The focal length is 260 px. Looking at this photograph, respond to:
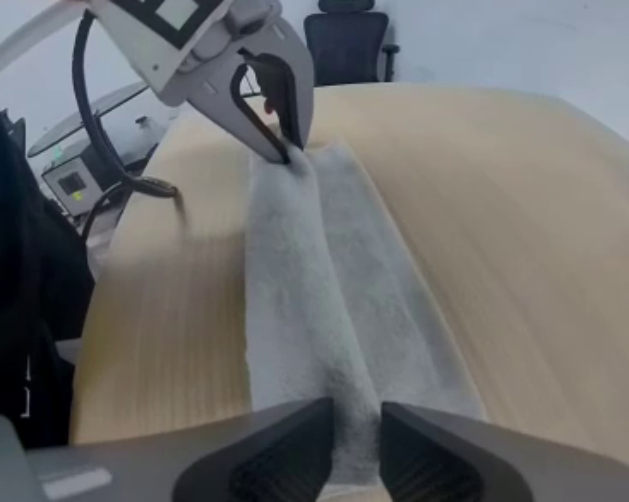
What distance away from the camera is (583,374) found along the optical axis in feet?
0.32

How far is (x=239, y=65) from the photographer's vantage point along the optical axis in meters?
0.17

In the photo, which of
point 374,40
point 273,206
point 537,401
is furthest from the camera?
point 374,40

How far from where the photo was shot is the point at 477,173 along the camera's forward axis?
24.1 cm

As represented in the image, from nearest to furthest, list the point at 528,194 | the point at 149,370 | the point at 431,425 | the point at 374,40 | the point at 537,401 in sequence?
the point at 431,425
the point at 537,401
the point at 149,370
the point at 528,194
the point at 374,40

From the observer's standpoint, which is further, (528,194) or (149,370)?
(528,194)

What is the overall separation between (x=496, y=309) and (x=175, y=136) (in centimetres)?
48.1

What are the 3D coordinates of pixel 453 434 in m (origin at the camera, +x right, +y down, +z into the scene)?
(0.042, 0.058, 0.062)

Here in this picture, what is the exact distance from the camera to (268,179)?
0.710 feet

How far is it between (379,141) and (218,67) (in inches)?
7.85

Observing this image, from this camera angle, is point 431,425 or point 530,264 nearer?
point 431,425

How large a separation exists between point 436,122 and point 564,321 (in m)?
0.32

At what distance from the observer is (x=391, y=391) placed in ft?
0.39

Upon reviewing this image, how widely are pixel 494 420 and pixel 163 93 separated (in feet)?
0.93

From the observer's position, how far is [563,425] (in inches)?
3.30

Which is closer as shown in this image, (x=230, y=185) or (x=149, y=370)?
(x=149, y=370)

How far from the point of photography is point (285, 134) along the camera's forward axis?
0.782ft

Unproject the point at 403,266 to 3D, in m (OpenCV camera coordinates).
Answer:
(0.061, 0.010, 0.171)

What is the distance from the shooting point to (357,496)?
8.8cm

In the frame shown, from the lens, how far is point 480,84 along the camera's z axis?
831 mm

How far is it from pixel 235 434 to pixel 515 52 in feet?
3.78

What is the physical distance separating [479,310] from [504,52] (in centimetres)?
107.0

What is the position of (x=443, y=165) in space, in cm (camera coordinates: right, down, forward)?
(13.6, -9.6, 25.4)
